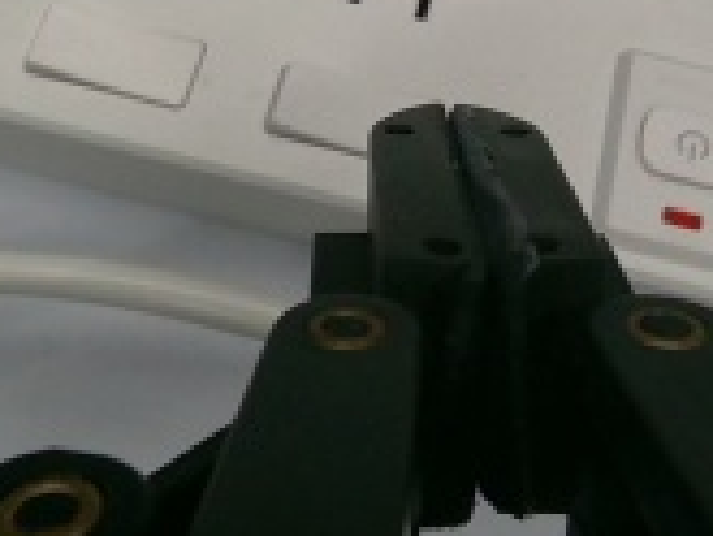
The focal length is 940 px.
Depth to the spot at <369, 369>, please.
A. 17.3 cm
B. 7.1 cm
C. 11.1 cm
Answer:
B. 7.1 cm
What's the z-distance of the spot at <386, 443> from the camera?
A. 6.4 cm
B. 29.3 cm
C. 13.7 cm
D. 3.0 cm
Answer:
A. 6.4 cm
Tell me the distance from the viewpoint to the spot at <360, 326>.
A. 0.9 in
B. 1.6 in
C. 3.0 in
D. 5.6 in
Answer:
C. 3.0 in
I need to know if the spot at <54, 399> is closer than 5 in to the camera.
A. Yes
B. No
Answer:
B. No
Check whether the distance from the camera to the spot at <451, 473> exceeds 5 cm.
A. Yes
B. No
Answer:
A. Yes
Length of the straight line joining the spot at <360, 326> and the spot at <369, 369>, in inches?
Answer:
0.3 in
